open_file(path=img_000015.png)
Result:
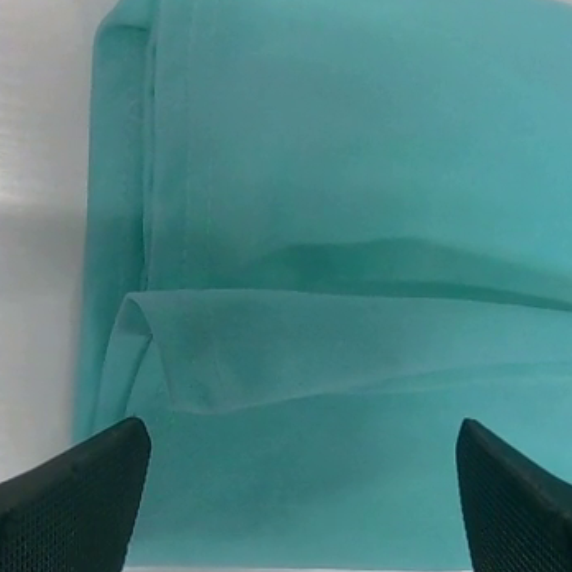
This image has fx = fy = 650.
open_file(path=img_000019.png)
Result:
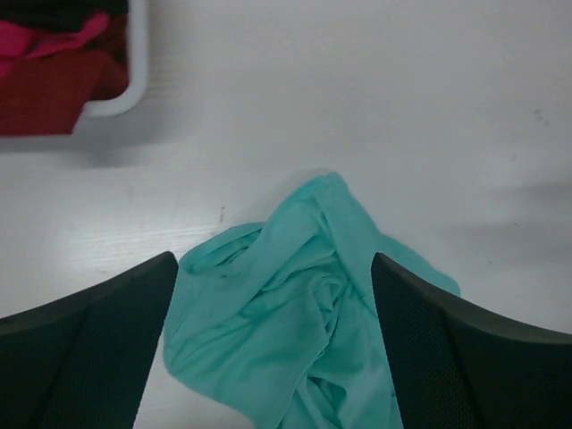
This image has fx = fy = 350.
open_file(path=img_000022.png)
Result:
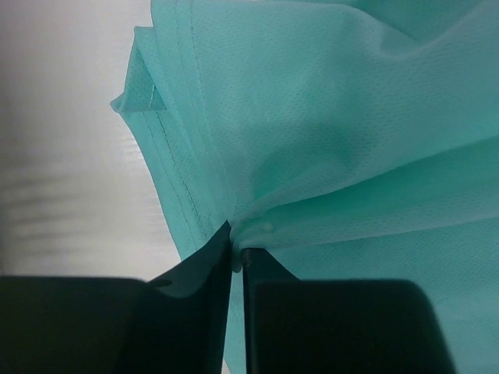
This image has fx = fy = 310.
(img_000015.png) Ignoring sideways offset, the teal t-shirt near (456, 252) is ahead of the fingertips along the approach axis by 0.082 m.
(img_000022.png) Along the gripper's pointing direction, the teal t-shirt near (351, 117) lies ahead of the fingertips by 0.014 m.
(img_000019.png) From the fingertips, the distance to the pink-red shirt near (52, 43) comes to 0.297 m.
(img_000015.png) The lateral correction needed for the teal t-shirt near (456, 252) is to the right.
